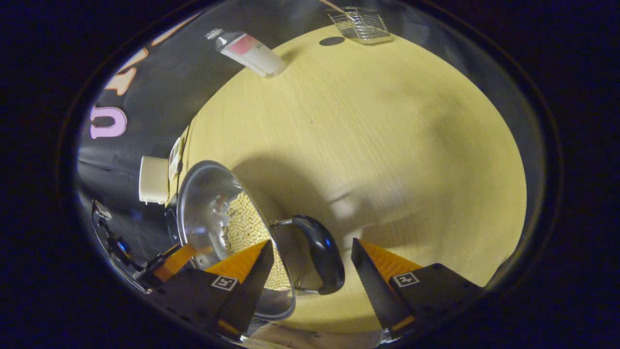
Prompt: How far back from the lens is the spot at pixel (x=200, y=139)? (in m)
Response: about 0.361 m

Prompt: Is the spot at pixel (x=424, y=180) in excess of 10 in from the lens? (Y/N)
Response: N

